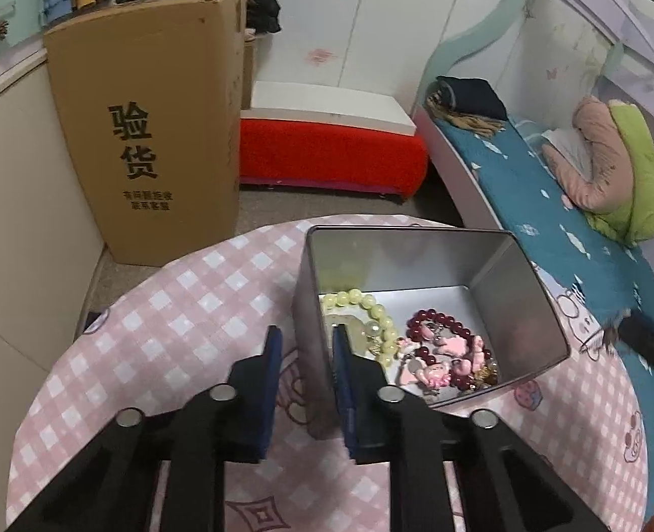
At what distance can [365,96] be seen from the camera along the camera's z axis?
1.244 meters

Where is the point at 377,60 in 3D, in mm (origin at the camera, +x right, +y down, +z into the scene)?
(239, -910, 1159)

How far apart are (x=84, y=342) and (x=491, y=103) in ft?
4.862

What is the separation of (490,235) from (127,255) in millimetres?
1097

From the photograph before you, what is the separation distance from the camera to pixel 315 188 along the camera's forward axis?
1373 mm

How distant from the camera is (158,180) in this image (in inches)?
28.03

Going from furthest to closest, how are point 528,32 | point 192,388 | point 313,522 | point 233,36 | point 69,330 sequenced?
point 528,32 > point 69,330 > point 233,36 > point 192,388 > point 313,522

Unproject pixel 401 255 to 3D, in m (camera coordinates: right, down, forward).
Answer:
(0.045, -0.006, 0.184)

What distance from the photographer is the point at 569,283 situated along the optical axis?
718mm

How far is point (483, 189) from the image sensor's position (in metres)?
0.924

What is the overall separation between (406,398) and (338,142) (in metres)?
1.141

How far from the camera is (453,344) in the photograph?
194mm

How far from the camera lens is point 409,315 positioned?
213 mm

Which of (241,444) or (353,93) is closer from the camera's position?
(241,444)

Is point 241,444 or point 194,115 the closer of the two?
point 241,444

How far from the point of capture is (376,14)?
3.213 feet

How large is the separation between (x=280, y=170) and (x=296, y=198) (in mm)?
169
